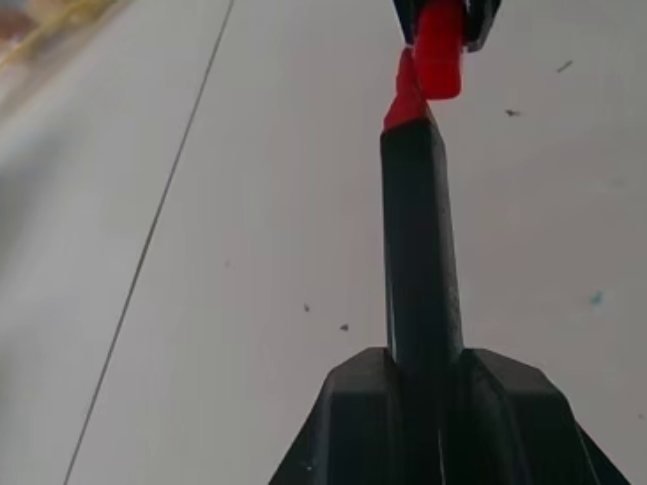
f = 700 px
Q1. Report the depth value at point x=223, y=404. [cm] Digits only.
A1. 23.2

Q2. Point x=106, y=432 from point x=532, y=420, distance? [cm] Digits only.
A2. 22.5

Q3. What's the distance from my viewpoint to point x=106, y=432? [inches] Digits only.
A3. 10.3

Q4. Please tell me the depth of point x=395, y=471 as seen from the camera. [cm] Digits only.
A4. 6.4

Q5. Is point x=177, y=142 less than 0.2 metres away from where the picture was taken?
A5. No.

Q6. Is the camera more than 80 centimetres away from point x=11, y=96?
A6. No.

